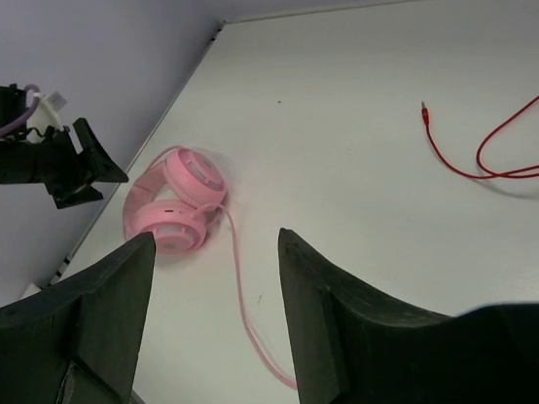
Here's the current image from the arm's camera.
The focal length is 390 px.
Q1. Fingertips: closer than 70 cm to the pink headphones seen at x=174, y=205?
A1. Yes

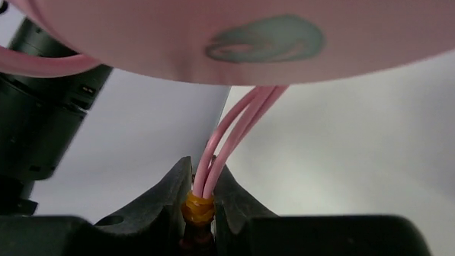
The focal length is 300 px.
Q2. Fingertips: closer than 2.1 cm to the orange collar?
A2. No

